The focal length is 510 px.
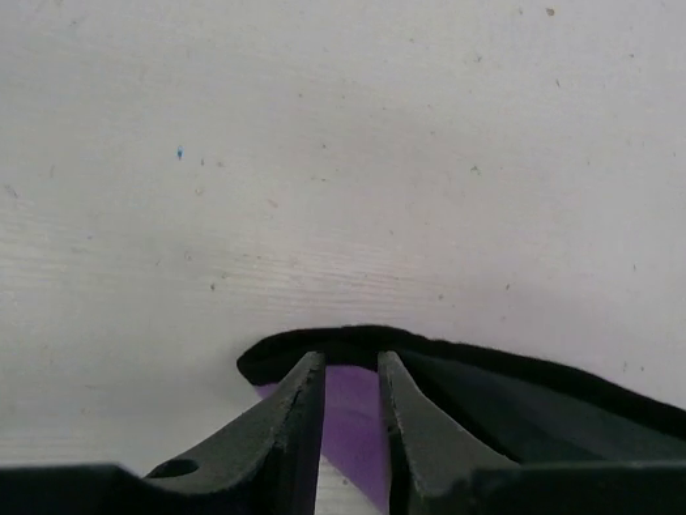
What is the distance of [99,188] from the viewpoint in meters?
0.230

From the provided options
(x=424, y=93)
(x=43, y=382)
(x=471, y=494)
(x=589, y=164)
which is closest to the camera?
(x=471, y=494)

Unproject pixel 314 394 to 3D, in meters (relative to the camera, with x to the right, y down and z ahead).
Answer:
(-0.007, 0.035, 0.130)

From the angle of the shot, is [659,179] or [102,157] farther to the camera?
[659,179]

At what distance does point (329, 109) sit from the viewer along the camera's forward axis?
267 mm

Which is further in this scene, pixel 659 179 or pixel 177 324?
pixel 659 179

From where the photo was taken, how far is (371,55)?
0.279 metres

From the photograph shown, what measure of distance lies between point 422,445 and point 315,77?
225 mm

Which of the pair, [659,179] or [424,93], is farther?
[659,179]

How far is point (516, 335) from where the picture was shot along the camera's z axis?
28.6cm

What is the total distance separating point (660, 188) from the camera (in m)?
0.335

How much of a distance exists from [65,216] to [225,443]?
0.178 meters

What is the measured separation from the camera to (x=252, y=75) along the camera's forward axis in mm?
257

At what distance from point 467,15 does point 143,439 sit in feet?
0.937

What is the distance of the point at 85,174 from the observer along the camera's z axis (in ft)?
0.751

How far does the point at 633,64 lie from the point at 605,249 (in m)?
0.135

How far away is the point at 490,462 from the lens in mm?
71

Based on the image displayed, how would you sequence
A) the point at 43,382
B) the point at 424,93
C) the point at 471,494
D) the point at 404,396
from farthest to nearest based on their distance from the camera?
the point at 424,93 → the point at 43,382 → the point at 404,396 → the point at 471,494

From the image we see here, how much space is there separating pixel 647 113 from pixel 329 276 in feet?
0.844

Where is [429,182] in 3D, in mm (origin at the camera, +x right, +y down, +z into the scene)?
(48, -41, 280)

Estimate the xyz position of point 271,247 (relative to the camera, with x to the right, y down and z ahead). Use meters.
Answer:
(-0.034, -0.004, 0.249)

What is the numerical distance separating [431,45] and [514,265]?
13.5 cm

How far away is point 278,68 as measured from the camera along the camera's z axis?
262mm
